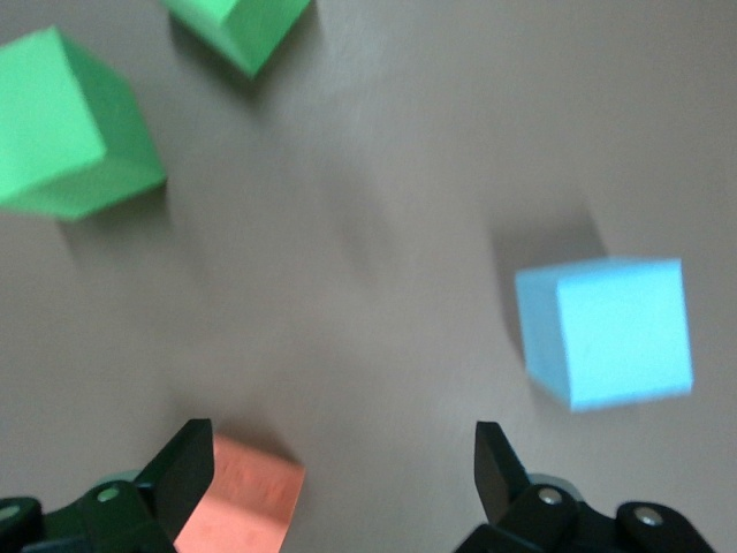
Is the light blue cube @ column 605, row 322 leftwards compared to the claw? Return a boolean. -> false
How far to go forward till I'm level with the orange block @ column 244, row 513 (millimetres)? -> About 47 millimetres.
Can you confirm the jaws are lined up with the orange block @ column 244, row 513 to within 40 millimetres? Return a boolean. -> false
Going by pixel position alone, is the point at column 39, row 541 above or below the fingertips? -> The point at column 39, row 541 appears below the fingertips in the image.
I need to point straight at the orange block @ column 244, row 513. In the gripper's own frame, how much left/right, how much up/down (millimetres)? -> It's 52 millimetres left and 55 millimetres down in the gripper's frame.
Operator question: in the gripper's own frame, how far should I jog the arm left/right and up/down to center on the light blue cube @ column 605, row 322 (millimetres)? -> Move 120 millimetres right and 39 millimetres up.
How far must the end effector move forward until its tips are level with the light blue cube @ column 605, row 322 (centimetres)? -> Estimated 4.9 centimetres.
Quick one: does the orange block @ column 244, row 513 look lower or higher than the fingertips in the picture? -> In the picture, the orange block @ column 244, row 513 appears lower than the fingertips.
